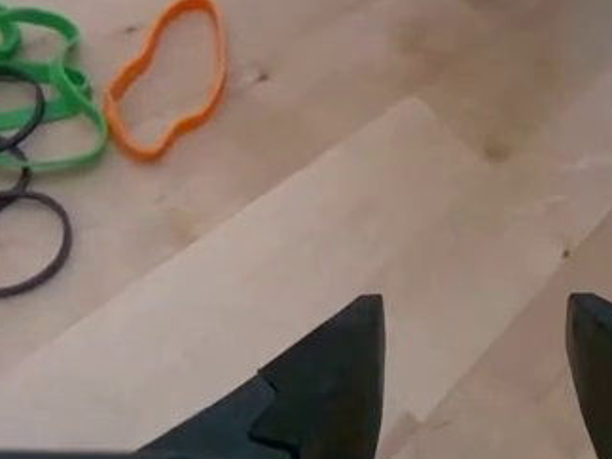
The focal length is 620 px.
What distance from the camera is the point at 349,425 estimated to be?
0.078 meters

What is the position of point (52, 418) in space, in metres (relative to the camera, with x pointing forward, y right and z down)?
(0.182, -0.068, 0.051)

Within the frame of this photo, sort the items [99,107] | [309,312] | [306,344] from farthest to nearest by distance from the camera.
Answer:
1. [99,107]
2. [309,312]
3. [306,344]

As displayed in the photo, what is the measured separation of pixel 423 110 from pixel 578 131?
75 millimetres

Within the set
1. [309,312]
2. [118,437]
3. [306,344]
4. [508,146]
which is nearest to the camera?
[306,344]

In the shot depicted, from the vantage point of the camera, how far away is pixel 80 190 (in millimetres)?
213

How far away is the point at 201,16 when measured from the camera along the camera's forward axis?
254mm

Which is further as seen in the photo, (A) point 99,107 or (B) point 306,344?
(A) point 99,107

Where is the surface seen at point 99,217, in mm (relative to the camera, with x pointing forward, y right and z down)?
(210, -64, -4)

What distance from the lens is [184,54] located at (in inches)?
9.61

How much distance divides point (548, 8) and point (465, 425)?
0.216 meters

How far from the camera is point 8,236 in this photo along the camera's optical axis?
0.665 ft

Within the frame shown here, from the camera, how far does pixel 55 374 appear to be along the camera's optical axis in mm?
187

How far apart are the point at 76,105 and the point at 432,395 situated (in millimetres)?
154

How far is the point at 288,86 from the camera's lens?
0.246m

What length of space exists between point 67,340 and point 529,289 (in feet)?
0.508

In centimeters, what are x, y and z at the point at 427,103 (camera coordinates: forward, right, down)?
(25.4, 5.1, -5.3)

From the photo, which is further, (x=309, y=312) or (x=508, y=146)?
(x=508, y=146)

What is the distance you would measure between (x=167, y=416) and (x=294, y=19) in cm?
16.4

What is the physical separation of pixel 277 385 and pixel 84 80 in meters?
0.185

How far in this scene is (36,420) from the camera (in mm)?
181

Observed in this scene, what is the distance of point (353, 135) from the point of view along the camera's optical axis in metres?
0.240

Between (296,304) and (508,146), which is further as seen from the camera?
(508,146)
